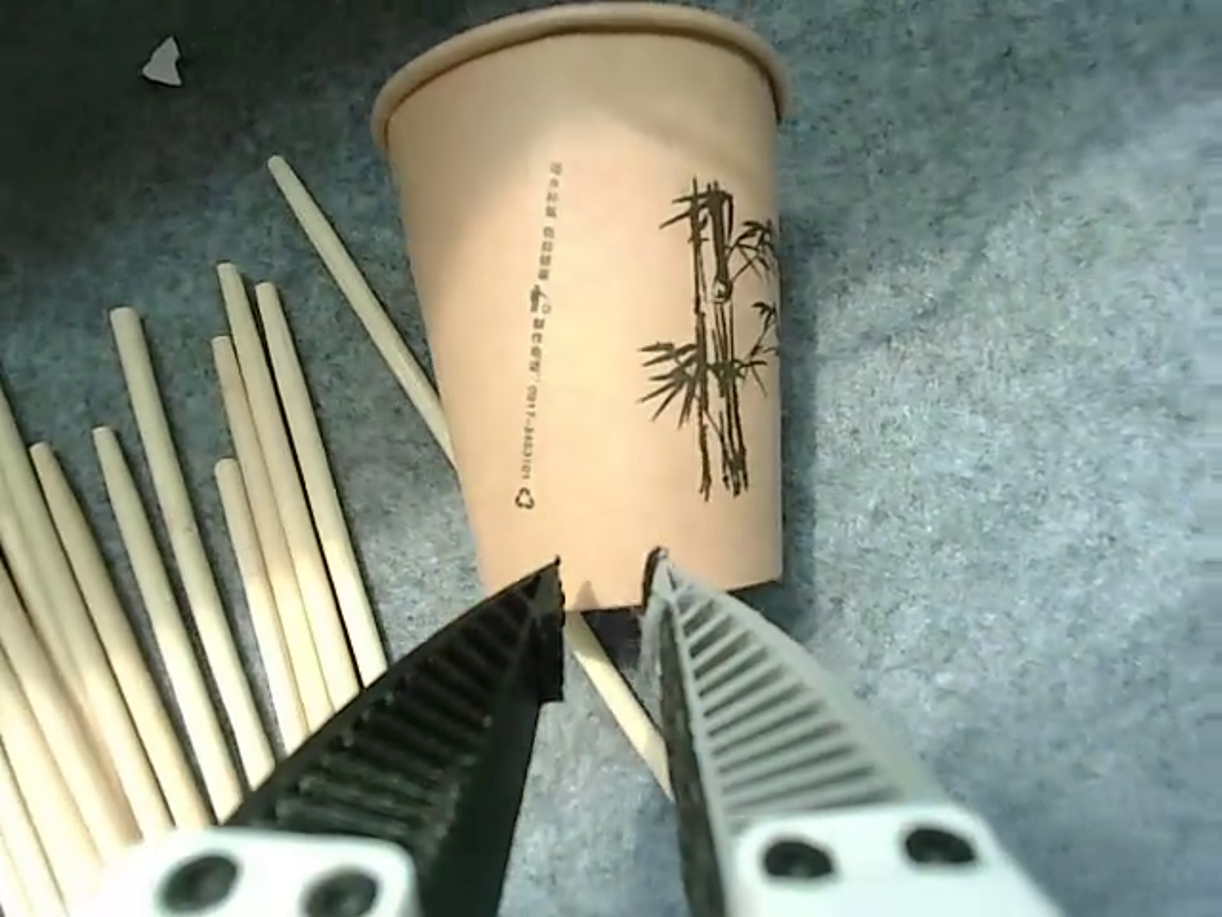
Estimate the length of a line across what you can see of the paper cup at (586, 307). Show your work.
Real size ≈ 6.3 cm
Endpoints: (426, 334), (777, 277)
Size in pixels = sqrt((777 - 426)^2 + (334 - 277)^2) = 356 px
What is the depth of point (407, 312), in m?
0.196
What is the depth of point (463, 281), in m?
0.144
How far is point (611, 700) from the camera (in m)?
0.180
